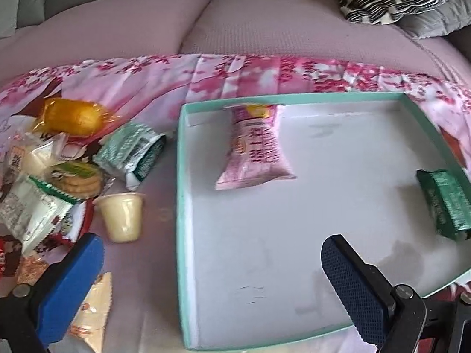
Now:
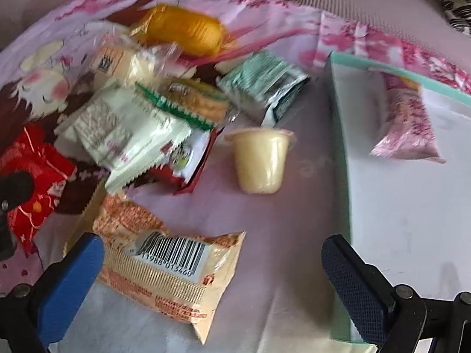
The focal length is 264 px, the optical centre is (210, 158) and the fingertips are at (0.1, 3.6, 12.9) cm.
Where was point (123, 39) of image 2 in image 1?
[28, 135]
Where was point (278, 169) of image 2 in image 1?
[133, 222]
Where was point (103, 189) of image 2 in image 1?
[21, 255]
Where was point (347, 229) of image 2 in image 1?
[177, 265]
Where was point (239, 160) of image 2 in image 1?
[104, 220]
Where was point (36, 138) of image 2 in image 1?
out of view
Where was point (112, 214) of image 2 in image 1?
[29, 271]
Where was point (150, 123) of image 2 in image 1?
[41, 206]
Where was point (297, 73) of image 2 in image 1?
[151, 135]
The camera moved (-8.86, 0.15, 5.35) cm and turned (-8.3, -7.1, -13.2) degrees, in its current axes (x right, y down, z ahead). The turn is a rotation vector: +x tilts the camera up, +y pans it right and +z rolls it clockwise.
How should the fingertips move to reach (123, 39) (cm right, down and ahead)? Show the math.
Match in image 1: (28, 135)
Lens distortion: too large to triangulate
Estimated depth ≈ 22.5 cm
Right of the camera ≈ -8.4 cm
Down from the camera ≈ -11.5 cm
From the fingertips = (right, down, depth) - fingertips = (-8.4, -11.5, 22.5) - (0.1, 3.6, 12.9) = (-8.5, -15.1, 9.6) cm
Between the fingers? no
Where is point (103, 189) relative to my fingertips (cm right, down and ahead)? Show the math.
Match in image 1: (21, 255)
Lens distortion: too large to triangulate
Estimated depth ≈ 15.4 cm
Right of the camera ≈ -6.7 cm
Down from the camera ≈ 1.9 cm
From the fingertips = (right, down, depth) - fingertips = (-6.7, 1.9, 15.4) - (0.1, 3.6, 12.9) = (-6.8, -1.7, 2.5) cm
Between the fingers? no
